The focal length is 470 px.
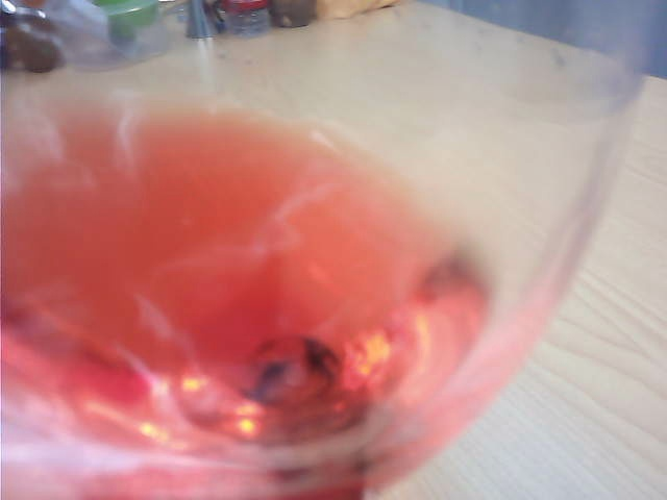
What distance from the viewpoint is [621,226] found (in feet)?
0.951

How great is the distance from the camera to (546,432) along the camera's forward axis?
0.182 meters

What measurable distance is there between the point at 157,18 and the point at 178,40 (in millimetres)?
79

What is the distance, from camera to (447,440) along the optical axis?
187 millimetres

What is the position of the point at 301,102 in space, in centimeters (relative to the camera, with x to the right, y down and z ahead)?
(-4.3, -16.7, 54.3)

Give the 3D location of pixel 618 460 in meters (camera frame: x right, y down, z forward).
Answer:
(0.101, 0.077, 0.171)

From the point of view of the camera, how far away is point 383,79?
60.6 centimetres

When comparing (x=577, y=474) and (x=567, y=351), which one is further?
(x=567, y=351)

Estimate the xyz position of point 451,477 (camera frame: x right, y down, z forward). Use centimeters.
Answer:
(4.0, 8.2, 17.0)

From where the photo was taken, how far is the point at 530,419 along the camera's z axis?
0.187m

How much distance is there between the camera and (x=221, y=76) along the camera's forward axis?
2.106 feet

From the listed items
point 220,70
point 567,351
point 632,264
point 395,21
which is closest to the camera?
point 567,351

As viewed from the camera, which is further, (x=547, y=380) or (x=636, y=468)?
(x=547, y=380)

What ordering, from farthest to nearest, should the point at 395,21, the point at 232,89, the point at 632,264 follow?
1. the point at 395,21
2. the point at 232,89
3. the point at 632,264

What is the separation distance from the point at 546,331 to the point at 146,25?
72.7 centimetres

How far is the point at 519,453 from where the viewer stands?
0.576 ft

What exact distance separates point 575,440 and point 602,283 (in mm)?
100

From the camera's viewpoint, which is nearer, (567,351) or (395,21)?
(567,351)

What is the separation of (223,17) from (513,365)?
805 mm

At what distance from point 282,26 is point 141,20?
0.250 m

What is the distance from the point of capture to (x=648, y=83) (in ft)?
1.627

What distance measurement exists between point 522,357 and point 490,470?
2.35 inches

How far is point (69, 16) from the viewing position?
26.41 inches
